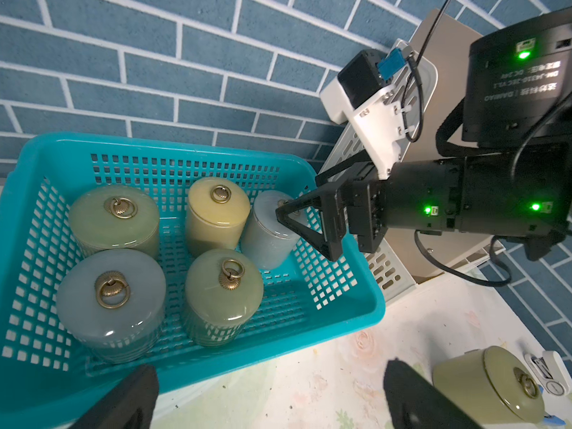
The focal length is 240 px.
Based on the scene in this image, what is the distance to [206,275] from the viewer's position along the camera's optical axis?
0.751 feet

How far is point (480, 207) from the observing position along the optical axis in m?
0.15

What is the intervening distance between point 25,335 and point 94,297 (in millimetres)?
53

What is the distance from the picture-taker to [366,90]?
18.1cm

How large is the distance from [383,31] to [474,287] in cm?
52.4

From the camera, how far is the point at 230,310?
8.65 inches

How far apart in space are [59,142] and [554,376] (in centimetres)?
80.3

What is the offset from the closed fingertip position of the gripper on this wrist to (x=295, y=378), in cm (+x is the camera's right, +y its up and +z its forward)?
(1.7, -13.7, 20.0)

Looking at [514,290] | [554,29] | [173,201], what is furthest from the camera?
[514,290]

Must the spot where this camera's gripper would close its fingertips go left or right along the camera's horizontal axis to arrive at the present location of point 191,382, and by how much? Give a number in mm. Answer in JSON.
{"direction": "left", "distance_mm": 63}

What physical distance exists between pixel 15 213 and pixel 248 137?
31.2cm

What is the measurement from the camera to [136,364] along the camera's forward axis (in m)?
0.23

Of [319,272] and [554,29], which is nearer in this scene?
[554,29]

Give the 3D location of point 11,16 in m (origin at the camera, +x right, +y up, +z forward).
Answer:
(-0.265, 0.179, 0.226)

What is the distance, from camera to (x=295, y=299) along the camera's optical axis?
0.36 meters

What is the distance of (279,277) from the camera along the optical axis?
1.209ft

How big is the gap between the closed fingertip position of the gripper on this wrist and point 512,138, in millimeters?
161

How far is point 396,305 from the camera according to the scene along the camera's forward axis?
0.43m

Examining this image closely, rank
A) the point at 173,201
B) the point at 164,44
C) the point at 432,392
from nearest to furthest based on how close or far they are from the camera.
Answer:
the point at 432,392 < the point at 164,44 < the point at 173,201

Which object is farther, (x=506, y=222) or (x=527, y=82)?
(x=506, y=222)

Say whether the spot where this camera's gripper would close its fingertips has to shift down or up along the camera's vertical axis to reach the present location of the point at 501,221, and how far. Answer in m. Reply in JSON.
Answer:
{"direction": "up", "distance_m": 0.052}

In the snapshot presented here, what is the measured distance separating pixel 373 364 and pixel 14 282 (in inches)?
16.03

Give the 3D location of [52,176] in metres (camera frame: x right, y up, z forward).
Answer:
(-0.250, 0.038, 0.242)

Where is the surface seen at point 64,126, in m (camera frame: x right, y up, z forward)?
(-0.296, 0.109, 0.307)

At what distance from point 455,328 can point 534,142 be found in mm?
437

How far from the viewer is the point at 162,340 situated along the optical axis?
0.26 meters

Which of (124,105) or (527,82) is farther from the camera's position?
(124,105)
